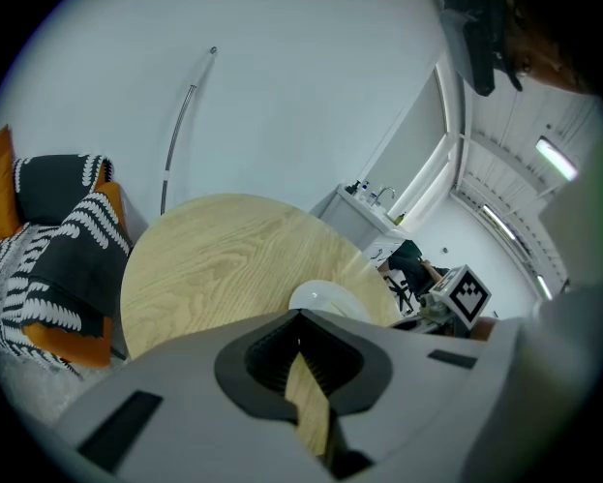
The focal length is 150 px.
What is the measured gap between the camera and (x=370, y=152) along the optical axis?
0.94 metres

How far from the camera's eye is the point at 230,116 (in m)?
0.46

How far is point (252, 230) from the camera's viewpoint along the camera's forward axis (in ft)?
1.02

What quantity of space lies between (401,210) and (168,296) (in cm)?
283.8

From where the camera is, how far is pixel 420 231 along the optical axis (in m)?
3.55

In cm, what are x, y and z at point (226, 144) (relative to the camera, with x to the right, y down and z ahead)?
(-33.1, -43.1, 53.7)

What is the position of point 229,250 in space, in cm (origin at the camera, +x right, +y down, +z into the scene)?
(-12.5, 1.5, 24.0)

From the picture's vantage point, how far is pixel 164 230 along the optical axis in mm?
192

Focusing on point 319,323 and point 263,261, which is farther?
point 263,261

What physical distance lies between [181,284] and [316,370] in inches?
7.23

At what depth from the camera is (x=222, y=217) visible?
0.30 m

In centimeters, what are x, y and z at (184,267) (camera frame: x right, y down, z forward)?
(-16.5, 3.7, 17.2)

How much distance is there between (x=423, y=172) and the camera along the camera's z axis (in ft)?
5.70

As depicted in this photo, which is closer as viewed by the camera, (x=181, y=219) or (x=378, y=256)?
(x=181, y=219)

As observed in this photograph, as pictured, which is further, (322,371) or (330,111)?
(330,111)

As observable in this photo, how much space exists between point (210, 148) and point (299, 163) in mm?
471

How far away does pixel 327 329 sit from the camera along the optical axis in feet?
0.26

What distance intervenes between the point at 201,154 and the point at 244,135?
206 mm

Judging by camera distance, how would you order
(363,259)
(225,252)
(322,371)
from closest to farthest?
(322,371), (225,252), (363,259)

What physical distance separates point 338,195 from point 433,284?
1545 mm

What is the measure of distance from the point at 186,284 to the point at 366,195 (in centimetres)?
142.3

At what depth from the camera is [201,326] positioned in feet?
0.43

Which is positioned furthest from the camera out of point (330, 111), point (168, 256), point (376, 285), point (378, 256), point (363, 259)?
point (378, 256)
